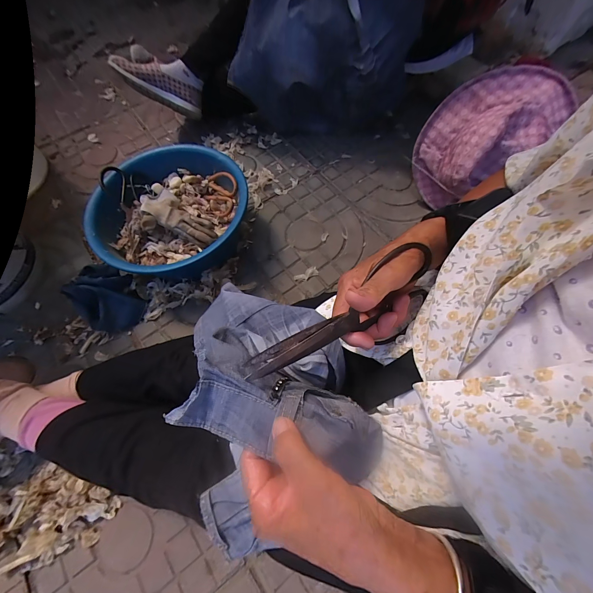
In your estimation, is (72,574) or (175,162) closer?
(72,574)

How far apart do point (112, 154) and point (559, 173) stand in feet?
3.36

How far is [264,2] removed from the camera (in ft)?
1.87

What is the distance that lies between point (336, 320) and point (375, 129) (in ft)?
2.36

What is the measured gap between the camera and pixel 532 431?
14.2cm

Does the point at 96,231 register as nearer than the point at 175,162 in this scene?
Yes

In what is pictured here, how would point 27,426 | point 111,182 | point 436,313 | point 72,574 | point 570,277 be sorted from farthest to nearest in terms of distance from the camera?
point 111,182 → point 72,574 → point 27,426 → point 436,313 → point 570,277

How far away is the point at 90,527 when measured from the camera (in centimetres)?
48.7

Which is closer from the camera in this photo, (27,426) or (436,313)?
(436,313)

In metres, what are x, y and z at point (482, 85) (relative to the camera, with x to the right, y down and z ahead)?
(0.347, -0.394, 0.522)

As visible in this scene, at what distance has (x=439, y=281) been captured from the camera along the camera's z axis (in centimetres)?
23.2

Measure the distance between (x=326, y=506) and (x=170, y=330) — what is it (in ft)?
1.78

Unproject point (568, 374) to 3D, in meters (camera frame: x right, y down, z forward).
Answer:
(0.138, 0.039, 0.141)

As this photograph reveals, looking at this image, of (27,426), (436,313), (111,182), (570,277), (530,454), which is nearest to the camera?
(530,454)

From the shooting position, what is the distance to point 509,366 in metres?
0.18

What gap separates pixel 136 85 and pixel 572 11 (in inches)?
45.29

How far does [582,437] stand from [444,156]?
0.62 m

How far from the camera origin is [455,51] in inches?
23.97

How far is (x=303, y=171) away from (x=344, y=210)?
0.563ft

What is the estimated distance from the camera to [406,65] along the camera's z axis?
2.050ft

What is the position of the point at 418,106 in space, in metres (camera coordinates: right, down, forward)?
(0.354, -0.550, 0.810)

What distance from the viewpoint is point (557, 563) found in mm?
130

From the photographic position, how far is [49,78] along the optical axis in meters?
0.96
